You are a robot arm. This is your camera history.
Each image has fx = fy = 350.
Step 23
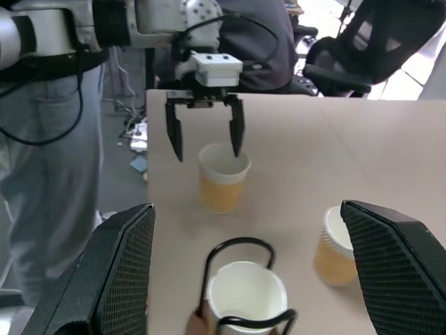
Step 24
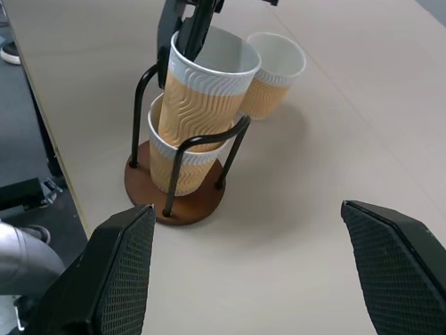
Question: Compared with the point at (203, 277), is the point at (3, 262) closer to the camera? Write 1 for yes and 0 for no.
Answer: 0

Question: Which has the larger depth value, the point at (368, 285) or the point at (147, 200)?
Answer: point at (147, 200)

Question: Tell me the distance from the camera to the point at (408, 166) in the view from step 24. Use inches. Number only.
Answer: 18.7

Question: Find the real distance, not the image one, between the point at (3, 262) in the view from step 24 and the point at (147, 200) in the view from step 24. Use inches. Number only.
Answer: 9.0

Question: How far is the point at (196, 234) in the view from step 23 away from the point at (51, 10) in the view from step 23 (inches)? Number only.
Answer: 12.9

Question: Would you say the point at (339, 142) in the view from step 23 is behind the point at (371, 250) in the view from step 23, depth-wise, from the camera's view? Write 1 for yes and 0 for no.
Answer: 1

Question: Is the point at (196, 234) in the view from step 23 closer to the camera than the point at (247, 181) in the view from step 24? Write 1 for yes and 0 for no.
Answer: 0

